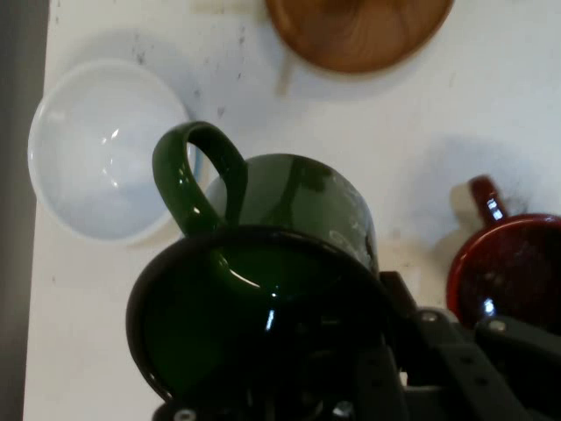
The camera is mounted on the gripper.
estimated depth of the spot at [109, 154]	48 cm
farther from camera (the spot at [529, 151] vs the spot at [87, 381])	the spot at [87, 381]
lens-to-spot at [528, 103] distance	39 cm
the spot at [534, 25] camera distance	38 cm
the spot at [68, 295] z distance from camera	51 cm
the spot at [506, 252] depth (from camera)	39 cm
the spot at [528, 103] / the spot at [68, 295] distance	43 cm
